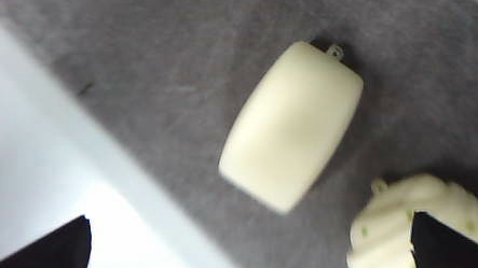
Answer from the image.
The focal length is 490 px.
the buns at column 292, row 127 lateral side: right
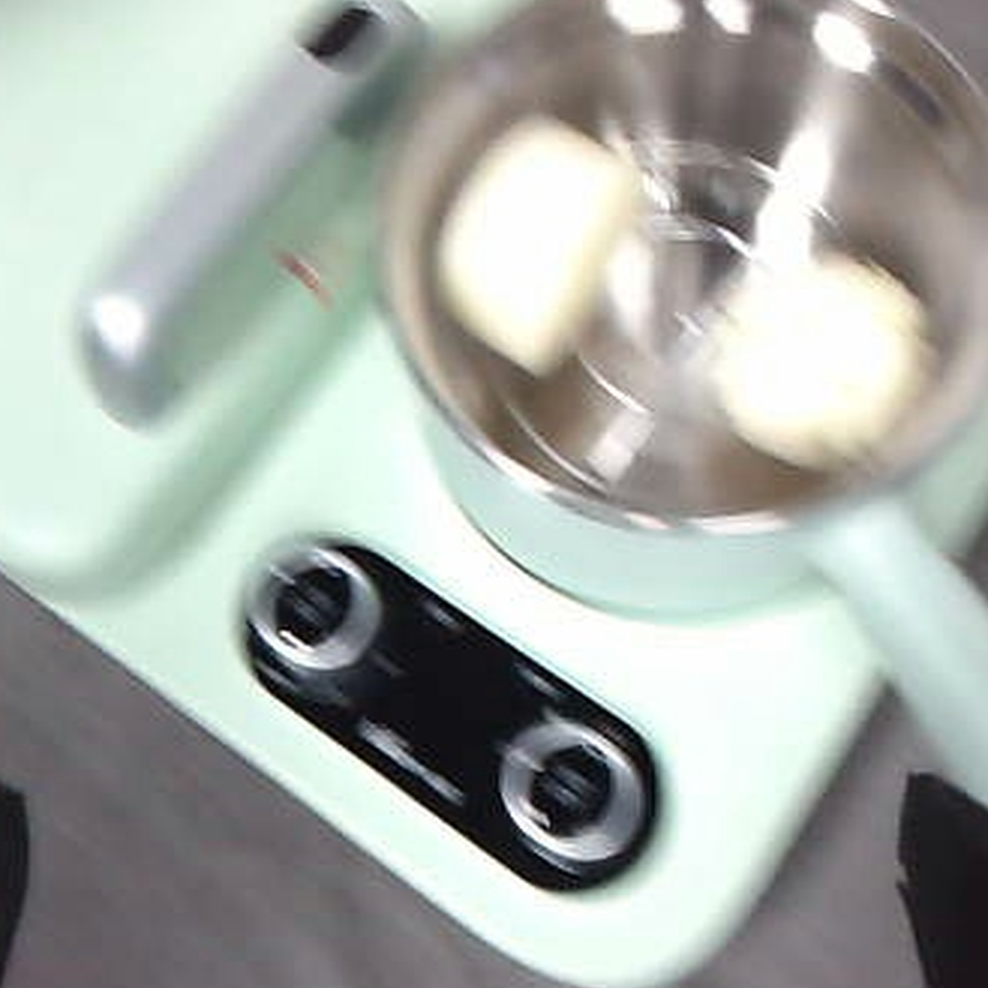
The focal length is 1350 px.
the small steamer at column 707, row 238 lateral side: right
